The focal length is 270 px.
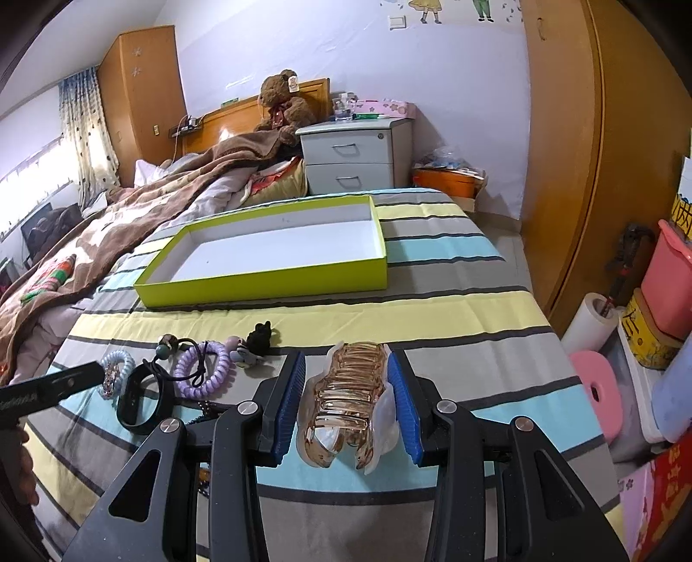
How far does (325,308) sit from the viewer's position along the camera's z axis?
222 mm

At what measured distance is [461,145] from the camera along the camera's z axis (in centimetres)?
111.1

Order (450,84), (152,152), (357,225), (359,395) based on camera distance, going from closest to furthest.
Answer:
(359,395), (357,225), (450,84), (152,152)

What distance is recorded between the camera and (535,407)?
0.126 metres

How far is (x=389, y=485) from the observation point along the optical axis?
0.365 feet

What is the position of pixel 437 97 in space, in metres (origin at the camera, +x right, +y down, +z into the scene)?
(0.464, -0.960, 1.007)

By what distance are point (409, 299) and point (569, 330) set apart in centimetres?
73.6

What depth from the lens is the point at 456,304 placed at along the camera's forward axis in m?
0.206

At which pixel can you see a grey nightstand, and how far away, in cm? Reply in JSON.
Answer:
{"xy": [355, 156], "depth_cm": 94.4}

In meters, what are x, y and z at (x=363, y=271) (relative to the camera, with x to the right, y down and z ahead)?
(0.016, -0.016, 0.220)

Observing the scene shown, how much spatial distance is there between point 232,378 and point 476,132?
1.420m

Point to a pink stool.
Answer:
(597, 389)

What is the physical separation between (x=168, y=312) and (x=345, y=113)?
3.824 feet

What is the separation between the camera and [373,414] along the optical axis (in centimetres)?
9.6

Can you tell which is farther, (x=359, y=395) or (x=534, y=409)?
(x=534, y=409)

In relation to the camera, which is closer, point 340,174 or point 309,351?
point 309,351

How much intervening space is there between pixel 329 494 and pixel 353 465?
0.022m

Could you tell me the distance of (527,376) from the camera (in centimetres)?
14.4

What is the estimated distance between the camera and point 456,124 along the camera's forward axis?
3.460 ft

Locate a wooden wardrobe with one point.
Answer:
[562, 173]
